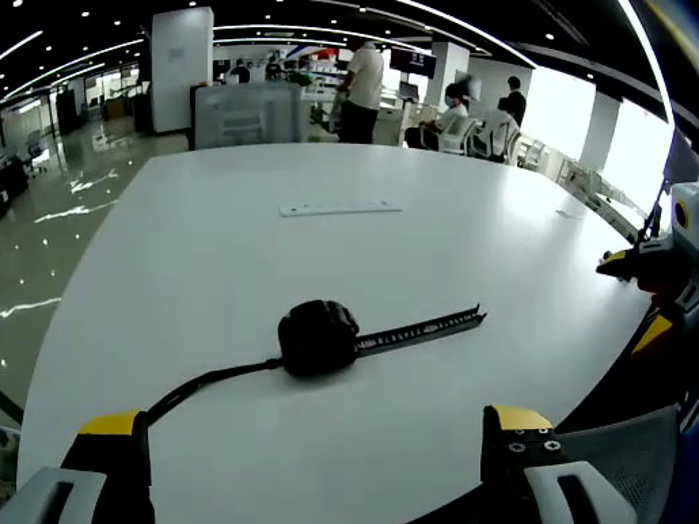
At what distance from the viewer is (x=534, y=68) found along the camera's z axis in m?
3.935

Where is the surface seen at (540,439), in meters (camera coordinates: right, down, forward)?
(0.067, 0.059, 0.068)

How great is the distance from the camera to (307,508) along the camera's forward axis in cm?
19.0

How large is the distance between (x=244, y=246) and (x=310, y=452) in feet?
1.158

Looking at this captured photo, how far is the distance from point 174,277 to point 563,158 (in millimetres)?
5159

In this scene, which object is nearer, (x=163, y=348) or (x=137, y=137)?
(x=163, y=348)

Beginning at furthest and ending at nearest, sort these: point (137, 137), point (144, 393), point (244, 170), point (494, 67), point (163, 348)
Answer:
point (494, 67) > point (137, 137) > point (244, 170) > point (163, 348) > point (144, 393)

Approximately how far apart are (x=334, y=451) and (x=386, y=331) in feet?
0.536

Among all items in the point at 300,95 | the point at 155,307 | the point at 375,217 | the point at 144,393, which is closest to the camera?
the point at 144,393

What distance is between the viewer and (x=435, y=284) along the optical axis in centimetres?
46.1

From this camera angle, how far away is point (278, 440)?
0.791ft

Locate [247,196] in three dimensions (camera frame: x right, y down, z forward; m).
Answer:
(-0.232, -0.153, 0.624)

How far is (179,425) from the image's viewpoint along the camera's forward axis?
0.228 m

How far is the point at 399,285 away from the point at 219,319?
0.271 meters

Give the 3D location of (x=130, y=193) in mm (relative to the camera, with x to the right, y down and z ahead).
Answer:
(-590, -194, 606)

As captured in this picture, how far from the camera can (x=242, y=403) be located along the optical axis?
266 mm

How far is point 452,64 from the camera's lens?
4.515 metres

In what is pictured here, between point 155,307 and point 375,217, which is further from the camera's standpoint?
point 375,217

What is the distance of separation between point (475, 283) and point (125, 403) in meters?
0.553

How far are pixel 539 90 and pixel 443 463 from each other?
608.0 cm

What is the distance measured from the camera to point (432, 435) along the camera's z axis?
263 mm

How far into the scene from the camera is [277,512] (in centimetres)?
18.2

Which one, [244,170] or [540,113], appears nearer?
[244,170]
